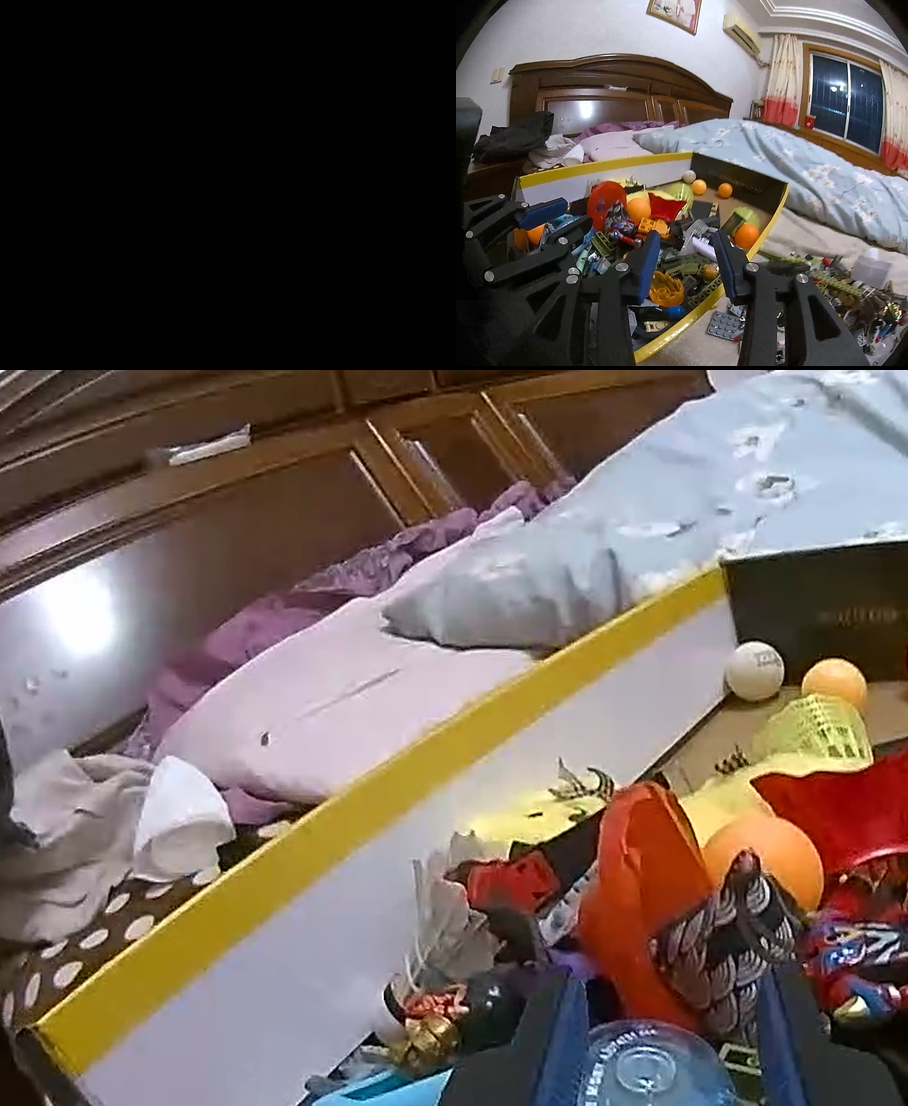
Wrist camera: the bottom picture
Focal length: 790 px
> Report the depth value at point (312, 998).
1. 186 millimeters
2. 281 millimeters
2
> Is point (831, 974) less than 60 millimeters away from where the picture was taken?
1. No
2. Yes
1
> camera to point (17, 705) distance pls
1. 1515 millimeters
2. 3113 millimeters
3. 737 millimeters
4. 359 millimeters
3
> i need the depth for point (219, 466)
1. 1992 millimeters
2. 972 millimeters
2
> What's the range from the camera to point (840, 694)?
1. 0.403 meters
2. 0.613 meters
1
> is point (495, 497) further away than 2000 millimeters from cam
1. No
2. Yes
1
